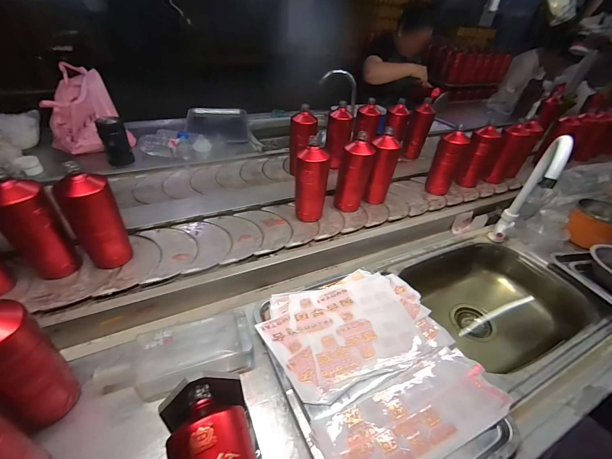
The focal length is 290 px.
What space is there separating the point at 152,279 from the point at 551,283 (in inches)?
35.99

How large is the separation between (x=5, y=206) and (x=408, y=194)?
0.91 m

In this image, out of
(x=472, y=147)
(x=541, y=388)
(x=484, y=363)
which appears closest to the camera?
(x=541, y=388)

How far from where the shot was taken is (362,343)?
515 mm

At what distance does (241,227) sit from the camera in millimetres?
722

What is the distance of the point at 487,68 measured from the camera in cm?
194.9

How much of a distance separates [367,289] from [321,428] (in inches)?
11.04

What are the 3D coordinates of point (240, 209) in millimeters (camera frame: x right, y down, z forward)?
(-175, -54, 784)

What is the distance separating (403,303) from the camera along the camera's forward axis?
574 mm

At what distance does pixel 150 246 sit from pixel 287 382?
431 mm

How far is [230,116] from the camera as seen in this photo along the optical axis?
4.310 feet

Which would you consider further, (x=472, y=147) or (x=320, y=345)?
(x=472, y=147)

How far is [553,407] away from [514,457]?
0.413 ft

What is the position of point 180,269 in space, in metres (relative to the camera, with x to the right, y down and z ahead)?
(-0.258, 0.083, 0.596)

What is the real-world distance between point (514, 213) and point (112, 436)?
924 millimetres

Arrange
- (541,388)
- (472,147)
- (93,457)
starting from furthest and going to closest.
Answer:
(472,147), (541,388), (93,457)

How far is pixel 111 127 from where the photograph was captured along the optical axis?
36.25 inches

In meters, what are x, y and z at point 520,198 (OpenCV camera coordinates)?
(0.531, -0.076, 0.715)

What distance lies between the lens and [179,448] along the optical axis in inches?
11.01

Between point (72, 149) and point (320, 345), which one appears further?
point (72, 149)

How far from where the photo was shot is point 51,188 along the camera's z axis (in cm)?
49.0

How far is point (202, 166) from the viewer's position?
95.2cm

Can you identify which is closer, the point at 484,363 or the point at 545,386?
the point at 545,386
